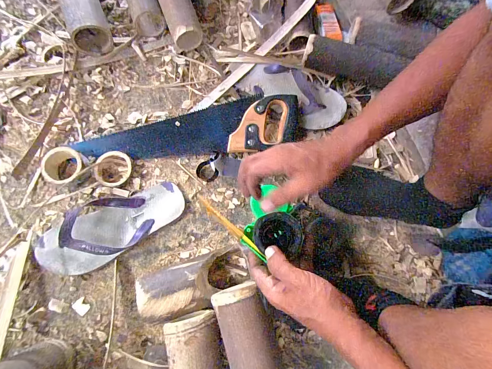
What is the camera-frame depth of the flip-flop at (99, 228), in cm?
46.3
